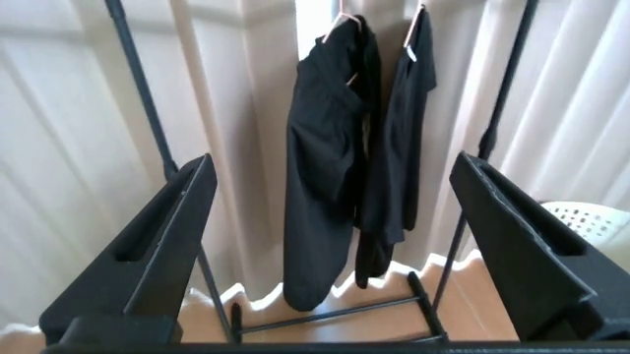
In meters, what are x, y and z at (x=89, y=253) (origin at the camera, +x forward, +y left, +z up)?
(1.004, 0.707, -0.240)

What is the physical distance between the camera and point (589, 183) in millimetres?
1181

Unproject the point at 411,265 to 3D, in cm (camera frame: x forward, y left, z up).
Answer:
(136.0, -42.7, -37.4)

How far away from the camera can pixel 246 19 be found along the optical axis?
2.129ft

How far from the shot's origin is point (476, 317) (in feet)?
3.98

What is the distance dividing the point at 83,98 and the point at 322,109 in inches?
21.78

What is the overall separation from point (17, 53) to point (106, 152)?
0.26m

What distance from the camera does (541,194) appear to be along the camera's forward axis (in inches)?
45.97

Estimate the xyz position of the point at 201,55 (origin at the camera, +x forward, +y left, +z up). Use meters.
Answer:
(0.674, 0.235, 0.260)

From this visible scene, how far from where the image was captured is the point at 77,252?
0.99 m

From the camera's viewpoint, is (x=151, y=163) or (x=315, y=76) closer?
(x=315, y=76)

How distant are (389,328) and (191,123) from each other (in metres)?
1.01

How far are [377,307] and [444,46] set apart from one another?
0.97m

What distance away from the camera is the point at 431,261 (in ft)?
4.52

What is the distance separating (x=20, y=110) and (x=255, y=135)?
1.684 ft

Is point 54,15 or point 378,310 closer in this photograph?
point 54,15

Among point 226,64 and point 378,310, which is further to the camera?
point 378,310

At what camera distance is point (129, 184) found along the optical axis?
0.85 m

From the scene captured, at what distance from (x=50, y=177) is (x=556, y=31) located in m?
1.32

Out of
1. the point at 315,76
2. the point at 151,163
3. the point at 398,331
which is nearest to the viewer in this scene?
the point at 315,76

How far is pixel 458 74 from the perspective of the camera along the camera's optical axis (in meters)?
0.81

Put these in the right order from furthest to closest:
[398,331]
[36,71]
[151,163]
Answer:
[398,331] → [151,163] → [36,71]

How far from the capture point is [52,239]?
0.95 metres
